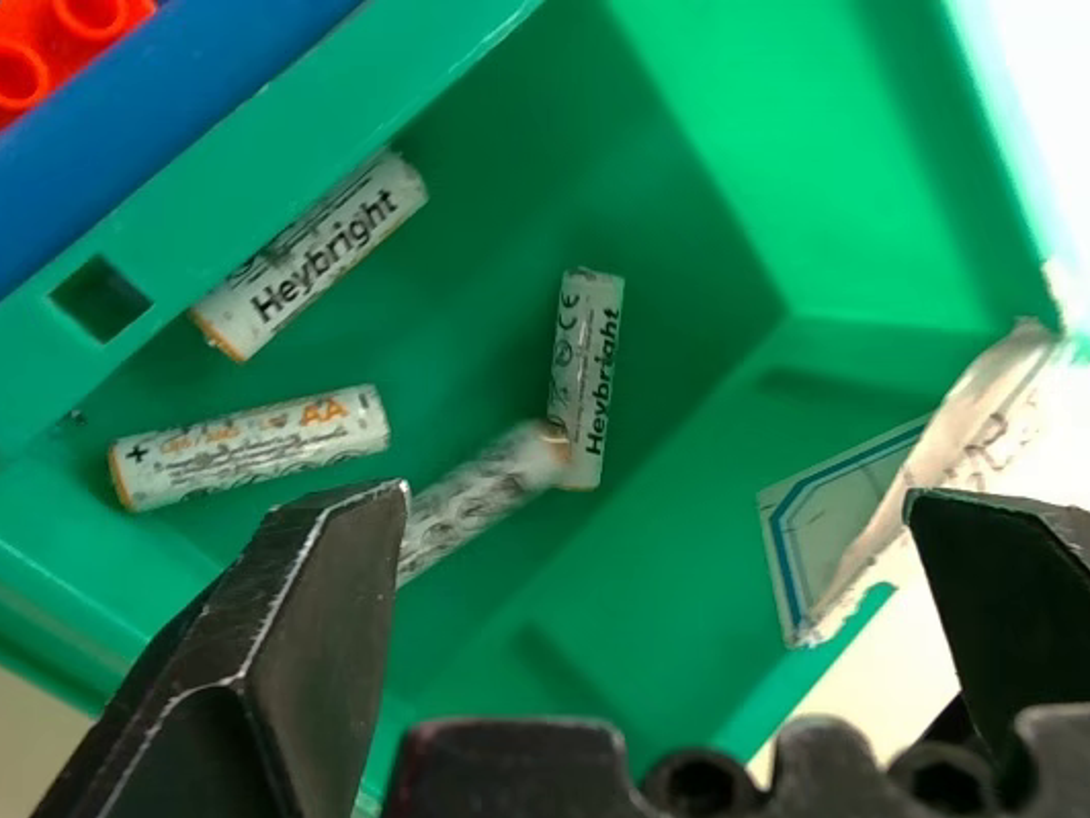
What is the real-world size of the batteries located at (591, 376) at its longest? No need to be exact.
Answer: 6 cm
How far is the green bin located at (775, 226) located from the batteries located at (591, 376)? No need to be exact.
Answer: 6 cm
